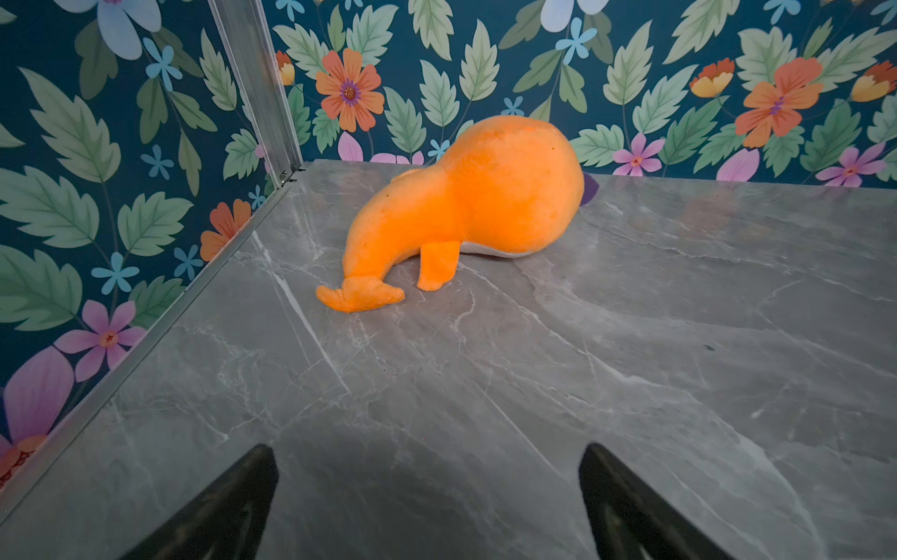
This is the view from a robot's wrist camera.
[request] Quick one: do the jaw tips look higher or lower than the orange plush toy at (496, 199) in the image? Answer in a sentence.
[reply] In the image, the jaw tips appear lower than the orange plush toy at (496, 199).
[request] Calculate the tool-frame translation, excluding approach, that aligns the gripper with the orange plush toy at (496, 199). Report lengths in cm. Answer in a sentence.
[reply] In the gripper's own frame, pointing the fingers straight at the orange plush toy at (496, 199) calls for a shift of 4.6 centimeters to the right and 3.4 centimeters up.
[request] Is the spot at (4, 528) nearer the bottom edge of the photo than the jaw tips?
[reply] Yes.
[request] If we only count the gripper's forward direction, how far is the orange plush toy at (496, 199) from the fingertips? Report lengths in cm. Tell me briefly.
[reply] 16.7 centimeters along the approach axis.
